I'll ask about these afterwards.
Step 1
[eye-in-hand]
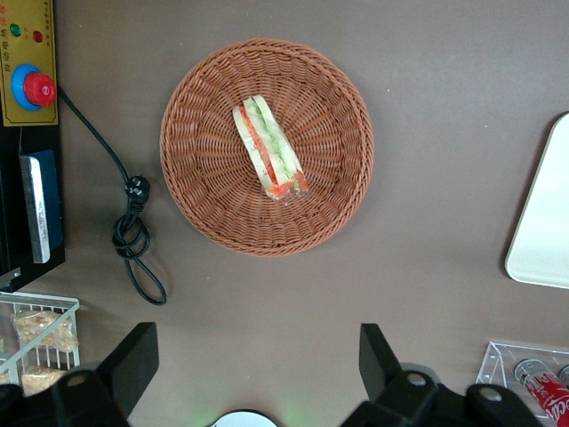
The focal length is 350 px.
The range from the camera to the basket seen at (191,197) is 511 millimeters.
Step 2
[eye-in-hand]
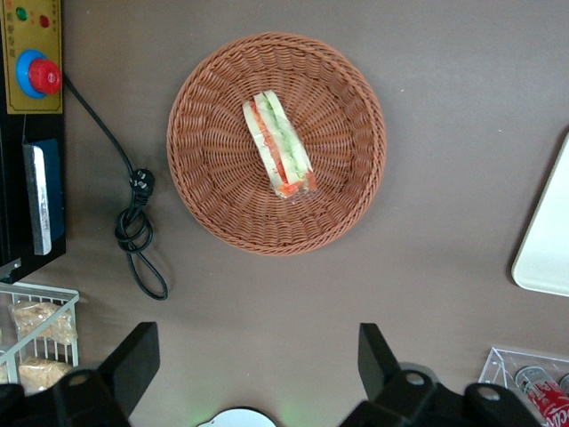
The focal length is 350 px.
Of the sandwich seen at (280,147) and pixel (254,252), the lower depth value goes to the sandwich seen at (280,147).
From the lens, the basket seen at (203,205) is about 501 millimeters away.
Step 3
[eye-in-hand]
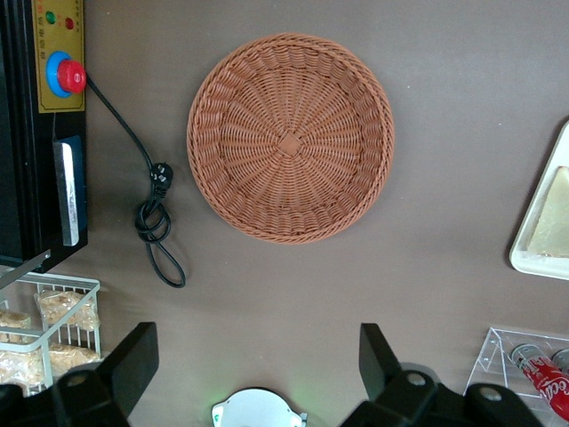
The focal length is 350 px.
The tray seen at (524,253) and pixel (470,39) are 354 millimeters apart.
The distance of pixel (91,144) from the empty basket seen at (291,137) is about 326 millimeters.
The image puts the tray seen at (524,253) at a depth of 574 millimeters.
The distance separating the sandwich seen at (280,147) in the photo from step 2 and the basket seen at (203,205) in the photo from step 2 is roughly 157 millimeters.
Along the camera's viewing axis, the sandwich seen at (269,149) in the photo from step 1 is 426 millimeters out.
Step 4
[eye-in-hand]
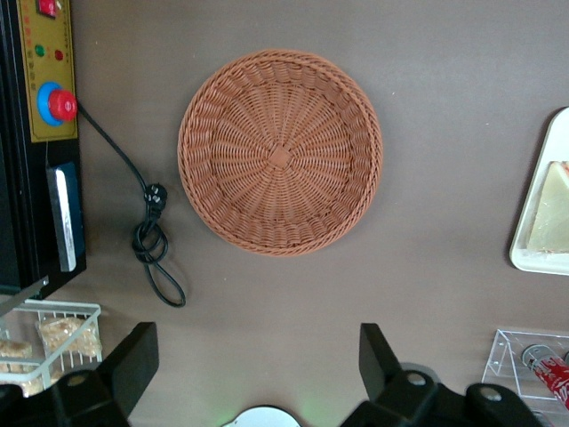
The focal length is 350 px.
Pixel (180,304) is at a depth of 624 millimeters.
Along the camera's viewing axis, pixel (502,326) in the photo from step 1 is 582 millimeters out.
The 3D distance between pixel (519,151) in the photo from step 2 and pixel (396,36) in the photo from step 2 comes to 241 millimeters.
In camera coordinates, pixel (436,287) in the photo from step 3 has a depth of 610 millimeters.
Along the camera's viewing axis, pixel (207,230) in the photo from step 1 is 506 millimeters out.
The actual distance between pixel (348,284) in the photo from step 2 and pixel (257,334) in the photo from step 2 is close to 187 millimeters.
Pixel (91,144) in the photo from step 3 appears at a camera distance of 557 millimeters.
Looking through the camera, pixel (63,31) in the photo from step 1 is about 491 millimeters away.
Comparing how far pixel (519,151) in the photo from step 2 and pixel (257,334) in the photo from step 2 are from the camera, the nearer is pixel (519,151) in the photo from step 2.
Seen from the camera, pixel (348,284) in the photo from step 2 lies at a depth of 572 millimeters.
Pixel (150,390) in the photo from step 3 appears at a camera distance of 722 millimeters.
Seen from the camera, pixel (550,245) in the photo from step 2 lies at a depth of 523 millimeters.
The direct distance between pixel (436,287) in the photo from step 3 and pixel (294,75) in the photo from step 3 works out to 431 millimeters.
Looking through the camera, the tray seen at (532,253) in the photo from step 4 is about 568 millimeters away.
